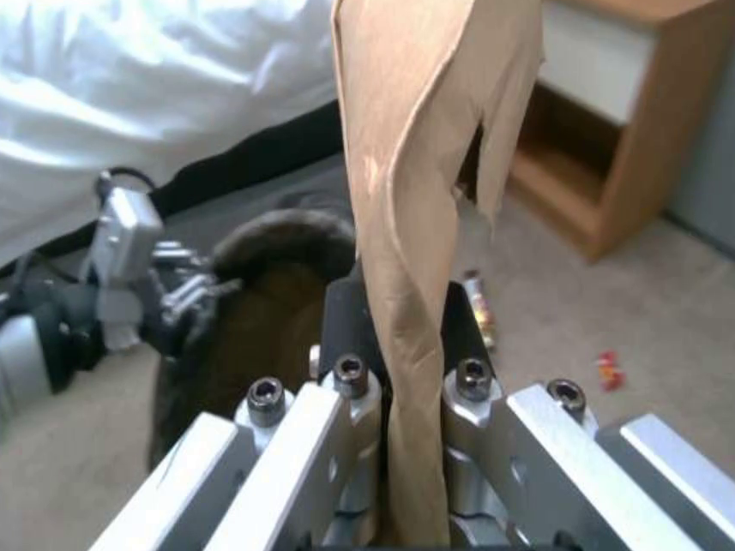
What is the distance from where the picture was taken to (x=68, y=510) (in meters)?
0.690

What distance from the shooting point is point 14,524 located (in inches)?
26.55

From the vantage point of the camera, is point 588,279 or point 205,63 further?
point 588,279

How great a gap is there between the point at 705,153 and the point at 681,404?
1.717 feet

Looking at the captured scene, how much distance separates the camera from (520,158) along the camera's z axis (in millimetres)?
1301

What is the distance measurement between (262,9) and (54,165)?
1.257 feet

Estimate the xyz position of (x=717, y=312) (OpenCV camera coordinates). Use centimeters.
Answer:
(83.3, 6.6, 101.8)

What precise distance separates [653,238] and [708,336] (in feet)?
0.902

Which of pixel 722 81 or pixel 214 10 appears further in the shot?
pixel 722 81

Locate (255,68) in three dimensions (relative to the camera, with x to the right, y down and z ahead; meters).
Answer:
(-0.202, -0.278, 0.738)

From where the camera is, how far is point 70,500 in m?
0.700

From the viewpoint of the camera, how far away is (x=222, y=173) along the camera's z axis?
0.824 metres

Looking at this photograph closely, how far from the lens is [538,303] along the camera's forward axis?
102.6 centimetres

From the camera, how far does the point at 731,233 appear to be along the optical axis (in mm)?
1089

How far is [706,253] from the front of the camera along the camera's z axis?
3.756 feet

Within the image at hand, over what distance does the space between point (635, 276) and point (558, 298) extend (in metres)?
0.229

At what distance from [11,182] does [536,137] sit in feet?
4.460

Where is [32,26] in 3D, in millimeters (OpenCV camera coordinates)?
(-471, -263, 563)

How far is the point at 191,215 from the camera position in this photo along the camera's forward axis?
0.826 metres

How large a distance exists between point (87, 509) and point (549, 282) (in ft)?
3.441

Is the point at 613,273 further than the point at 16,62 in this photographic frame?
Yes
